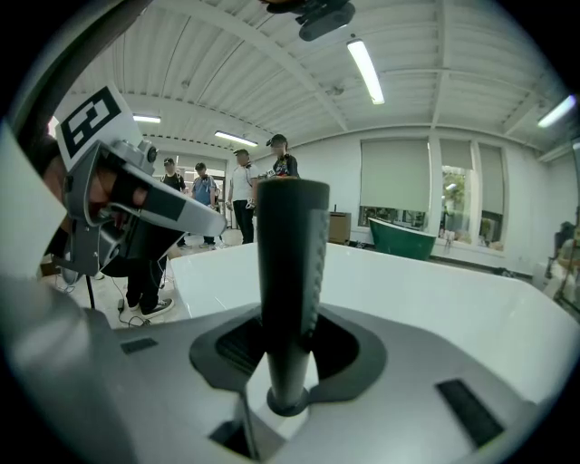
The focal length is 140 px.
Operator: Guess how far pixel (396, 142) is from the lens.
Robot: about 7.3 feet
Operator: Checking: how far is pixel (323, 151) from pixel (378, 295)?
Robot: about 12.3 feet
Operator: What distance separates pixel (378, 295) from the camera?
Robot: about 1.1 feet
